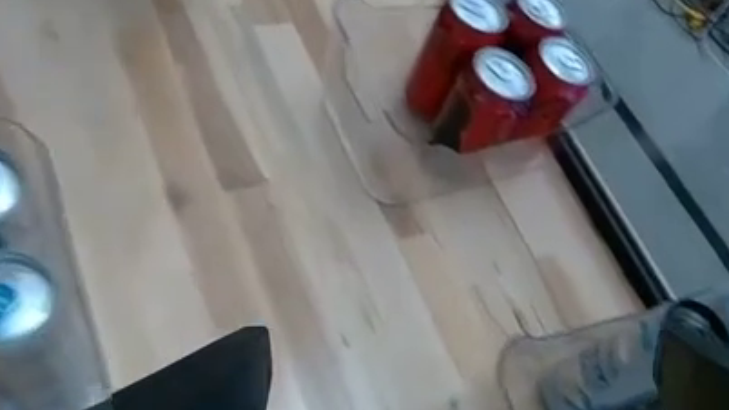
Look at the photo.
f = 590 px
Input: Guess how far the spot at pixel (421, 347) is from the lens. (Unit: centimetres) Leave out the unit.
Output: 48.5
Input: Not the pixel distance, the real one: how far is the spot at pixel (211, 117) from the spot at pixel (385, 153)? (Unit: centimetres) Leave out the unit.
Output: 16.4
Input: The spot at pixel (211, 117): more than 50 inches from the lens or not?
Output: No
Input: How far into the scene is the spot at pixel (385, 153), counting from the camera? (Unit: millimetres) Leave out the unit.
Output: 585
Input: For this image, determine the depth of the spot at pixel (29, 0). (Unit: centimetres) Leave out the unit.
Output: 56.4
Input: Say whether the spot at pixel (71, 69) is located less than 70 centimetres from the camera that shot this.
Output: Yes
